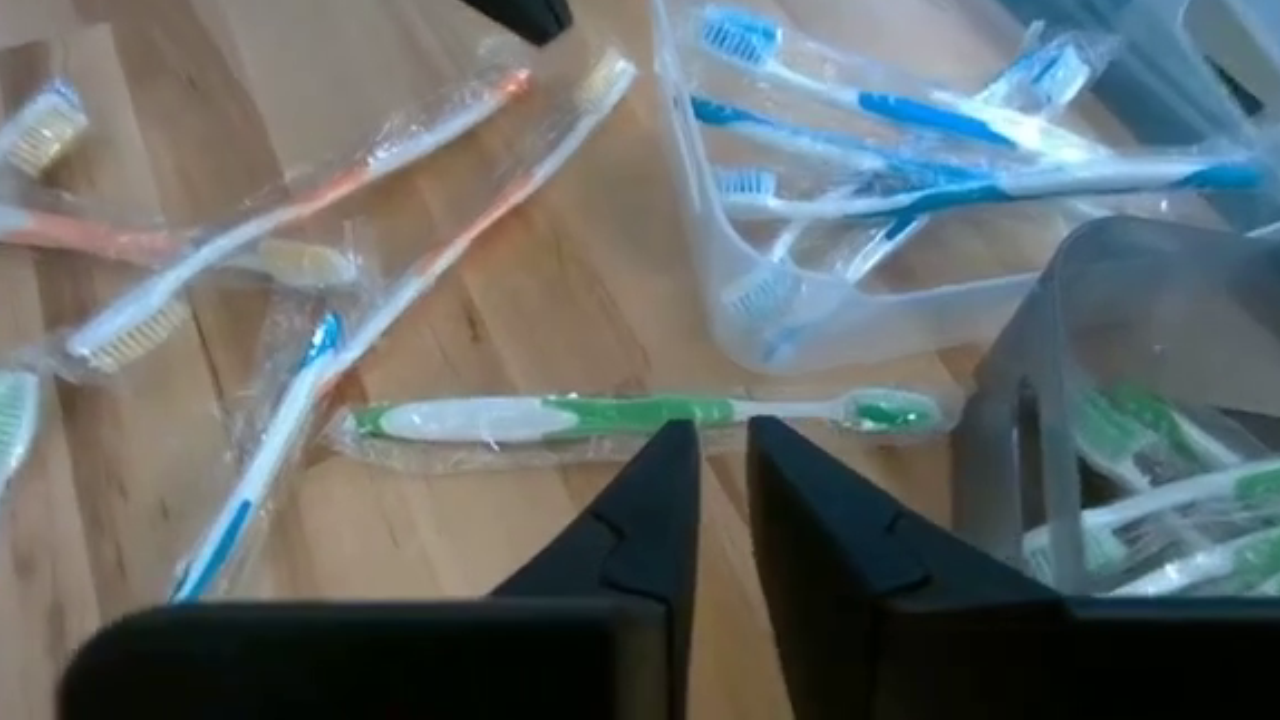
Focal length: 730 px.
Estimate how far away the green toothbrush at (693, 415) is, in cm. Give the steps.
True size ~ 19.2 cm
Edge pixels: (351, 423), (942, 410)
Size in pixels = sqrt((942 - 351)**2 + (423 - 410)**2) = 591 px
Depth = focal length * true size / size in pixels = 730 * 19.2 / 591 = 23.7 cm
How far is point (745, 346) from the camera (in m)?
0.243
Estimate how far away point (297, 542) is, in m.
0.214
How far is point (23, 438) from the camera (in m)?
0.219
